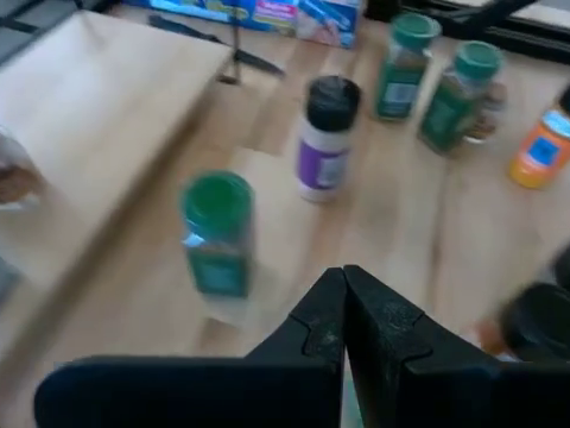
Prompt: Compared with pixel (520, 64), is pixel (39, 41) closer to the camera? Return a boolean.
Response: true

Prompt: Estimate how far from the lens pixel (83, 241) is. [inches] Roughly is fine.
Response: roughly 11 inches

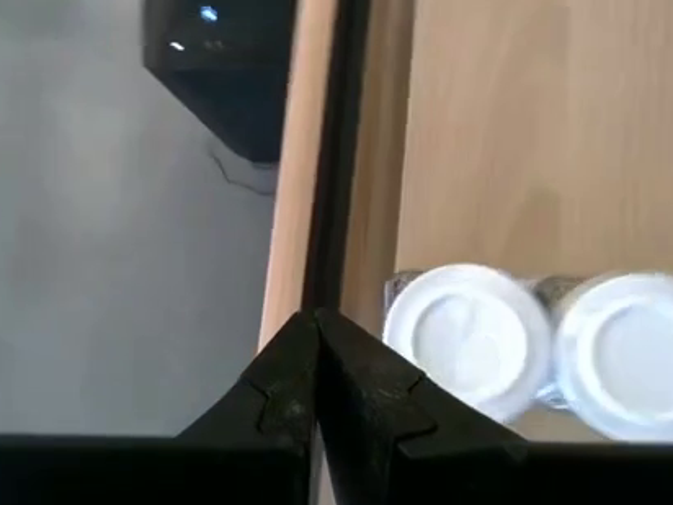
Prompt: Compared with pixel (541, 138), is pixel (56, 278) closer to the camera? Return a boolean.
Response: false

Prompt: Estimate how far from the lens pixel (54, 143) is. [inches] Roughly is fine.
Response: roughly 48 inches

